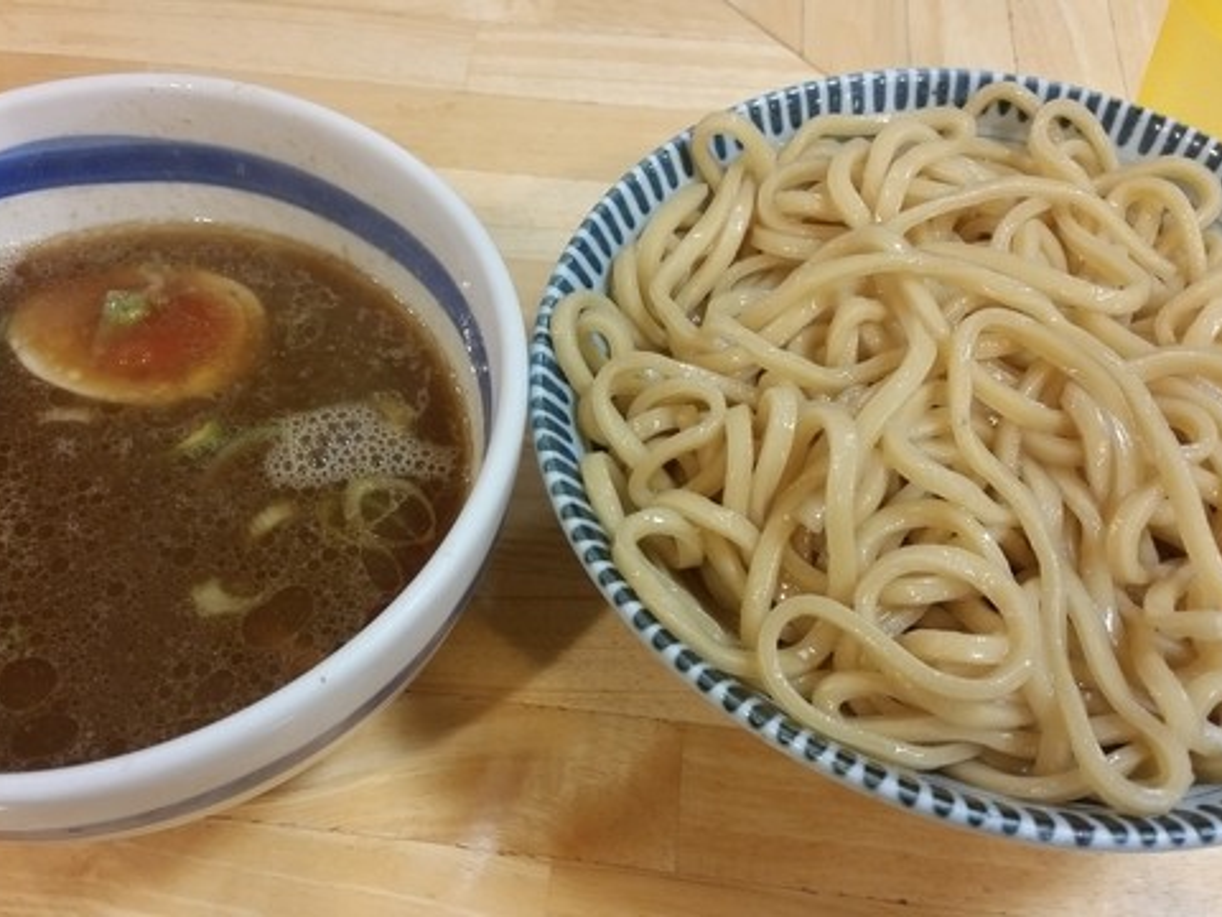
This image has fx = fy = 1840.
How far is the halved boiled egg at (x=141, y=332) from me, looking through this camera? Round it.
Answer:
It's 14 in away.
